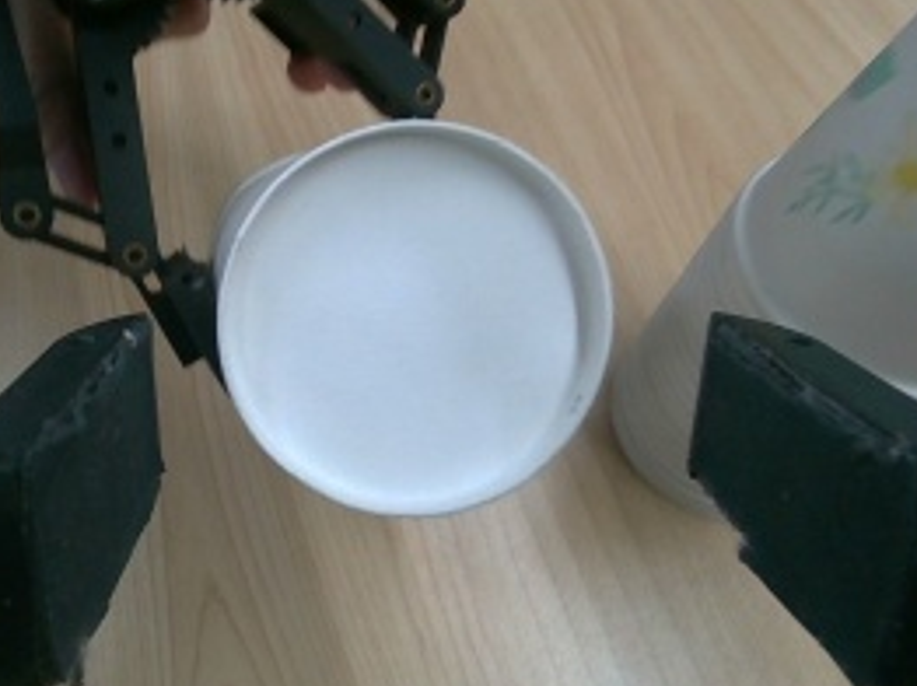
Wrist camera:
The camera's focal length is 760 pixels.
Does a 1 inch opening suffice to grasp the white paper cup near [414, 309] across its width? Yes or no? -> no
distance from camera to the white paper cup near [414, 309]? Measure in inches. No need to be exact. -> 6
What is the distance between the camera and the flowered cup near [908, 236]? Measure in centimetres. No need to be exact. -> 14
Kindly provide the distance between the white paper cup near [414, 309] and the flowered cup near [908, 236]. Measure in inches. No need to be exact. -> 4
